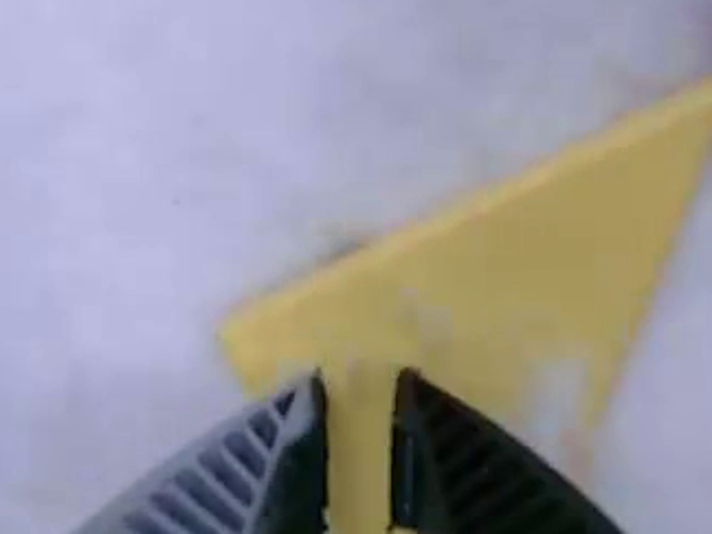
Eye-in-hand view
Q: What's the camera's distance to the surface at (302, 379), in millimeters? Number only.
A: 119
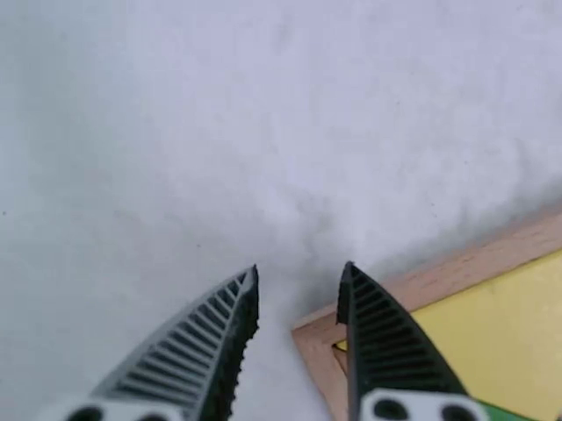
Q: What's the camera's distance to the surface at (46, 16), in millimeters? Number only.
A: 135
